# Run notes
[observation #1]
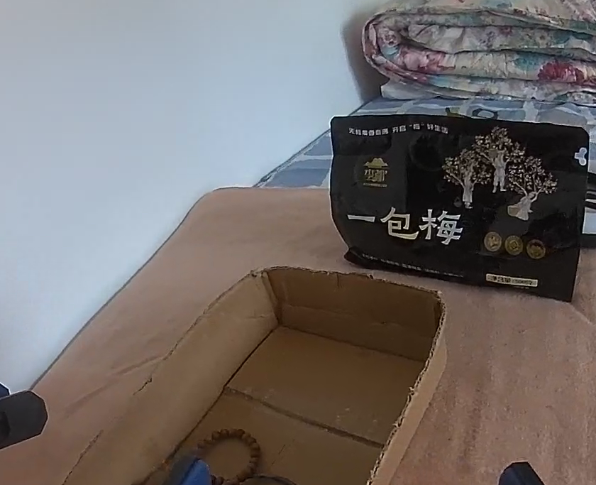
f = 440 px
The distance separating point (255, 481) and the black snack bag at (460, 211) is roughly twenty-seven centimetres.
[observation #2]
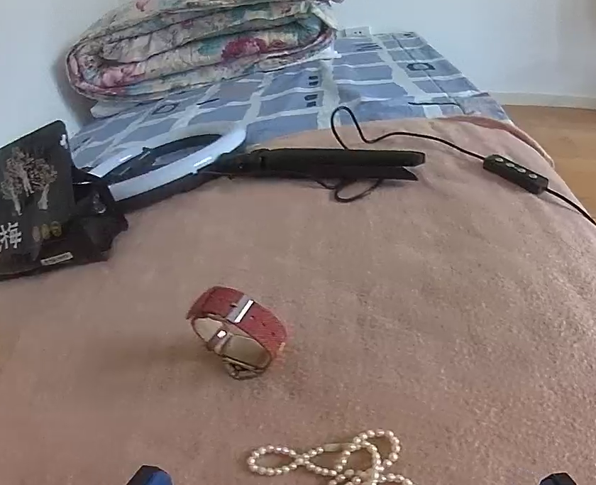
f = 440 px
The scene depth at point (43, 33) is ninety-nine centimetres.
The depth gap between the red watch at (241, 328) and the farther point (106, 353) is eight centimetres.
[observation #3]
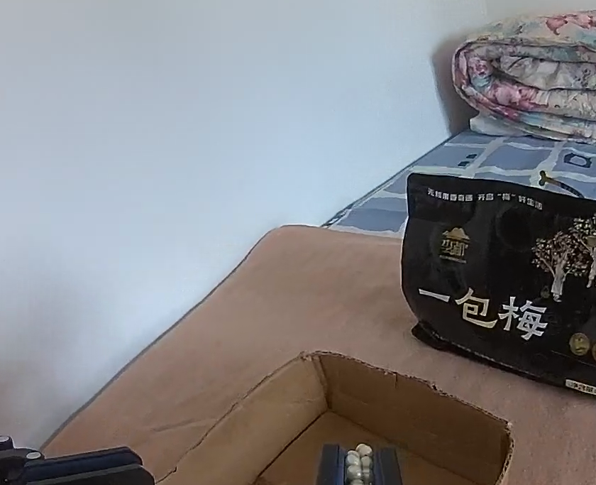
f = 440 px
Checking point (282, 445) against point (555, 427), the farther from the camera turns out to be point (282, 445).
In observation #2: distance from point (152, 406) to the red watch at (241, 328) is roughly nine centimetres
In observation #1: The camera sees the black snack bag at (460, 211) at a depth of thirty-six centimetres.
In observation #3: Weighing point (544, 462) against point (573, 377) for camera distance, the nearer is point (544, 462).
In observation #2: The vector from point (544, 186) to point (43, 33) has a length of one hundred twenty-seven centimetres.
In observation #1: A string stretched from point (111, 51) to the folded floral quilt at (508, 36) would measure eighty-seven centimetres.
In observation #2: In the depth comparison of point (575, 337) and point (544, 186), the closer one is point (575, 337).
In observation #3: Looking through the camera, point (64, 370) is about forty-three centimetres away.
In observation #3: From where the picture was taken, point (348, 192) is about seventy-nine centimetres away.
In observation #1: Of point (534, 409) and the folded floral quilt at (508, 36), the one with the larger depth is the folded floral quilt at (508, 36).
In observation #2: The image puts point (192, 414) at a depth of twenty-four centimetres.
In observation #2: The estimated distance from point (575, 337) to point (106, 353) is thirty-three centimetres.
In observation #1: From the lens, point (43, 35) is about forty-two centimetres away.
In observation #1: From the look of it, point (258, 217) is sixty centimetres from the camera.
